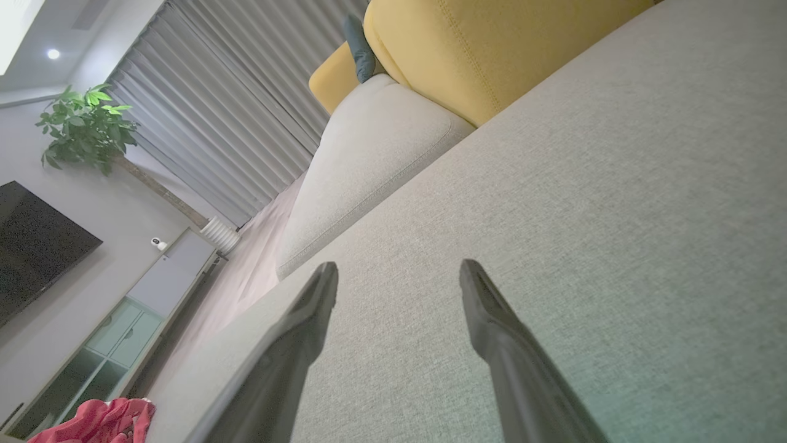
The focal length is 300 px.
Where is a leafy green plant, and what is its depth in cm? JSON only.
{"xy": [88, 128], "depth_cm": 254.4}
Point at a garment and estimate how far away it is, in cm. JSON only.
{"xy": [102, 423], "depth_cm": 43.7}
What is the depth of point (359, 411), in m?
0.20
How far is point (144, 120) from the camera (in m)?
3.36
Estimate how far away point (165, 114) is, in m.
3.35
